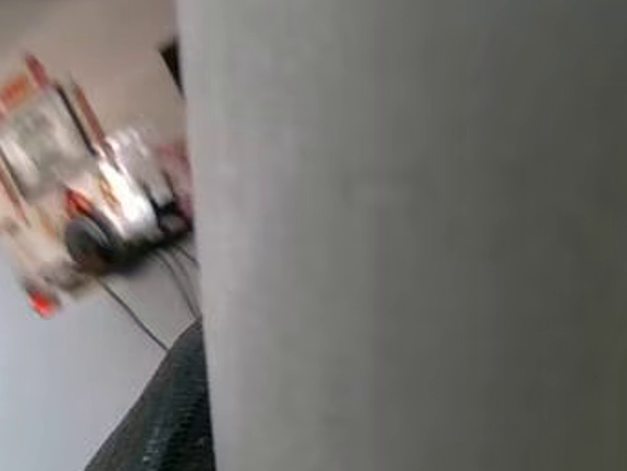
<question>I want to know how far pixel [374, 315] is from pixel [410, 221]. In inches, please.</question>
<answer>0.3 inches</answer>
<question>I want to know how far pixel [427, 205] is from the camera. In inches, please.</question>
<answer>1.9 inches</answer>
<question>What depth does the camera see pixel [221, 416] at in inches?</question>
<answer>2.3 inches</answer>
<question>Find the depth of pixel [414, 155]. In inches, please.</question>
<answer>1.9 inches</answer>
